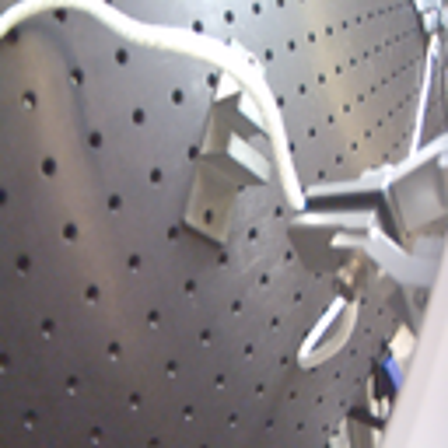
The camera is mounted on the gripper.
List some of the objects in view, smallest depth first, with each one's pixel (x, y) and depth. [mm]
gray metal bracket: [225, 162], 187 mm
blue plastic part: [393, 379], 304 mm

